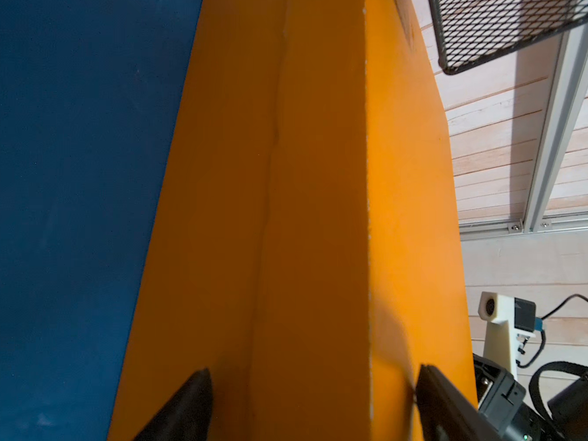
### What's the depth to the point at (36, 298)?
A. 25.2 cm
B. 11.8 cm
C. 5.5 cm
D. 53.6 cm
B

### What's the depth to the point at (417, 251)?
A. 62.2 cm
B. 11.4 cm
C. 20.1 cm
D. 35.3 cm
B

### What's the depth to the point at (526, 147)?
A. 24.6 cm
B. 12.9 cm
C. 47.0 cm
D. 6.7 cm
C

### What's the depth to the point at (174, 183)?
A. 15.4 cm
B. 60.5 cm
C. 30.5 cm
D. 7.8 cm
A

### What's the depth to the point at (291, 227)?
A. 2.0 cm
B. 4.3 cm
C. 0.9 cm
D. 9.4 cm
D

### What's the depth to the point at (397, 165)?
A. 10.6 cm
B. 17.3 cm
A

